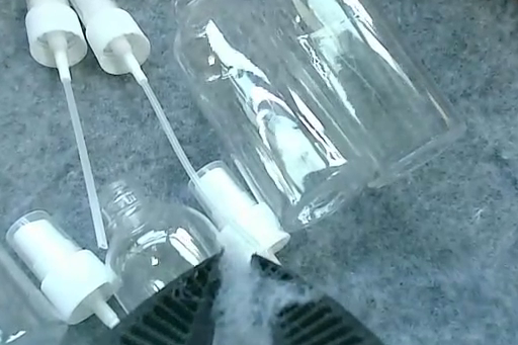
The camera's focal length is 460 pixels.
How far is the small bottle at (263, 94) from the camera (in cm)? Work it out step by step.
Actual span ≈ 4.4 cm
Edge pixels: (216, 130), (293, 72)
Apparent span = √((293 - 216)² + (130 - 72)²) = 96 px
Distance = focal length · actual span / apparent span = 460 · 4.4 / 96 = 21.1 cm
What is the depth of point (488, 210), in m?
0.188
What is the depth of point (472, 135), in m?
0.199
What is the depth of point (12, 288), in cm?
17.8
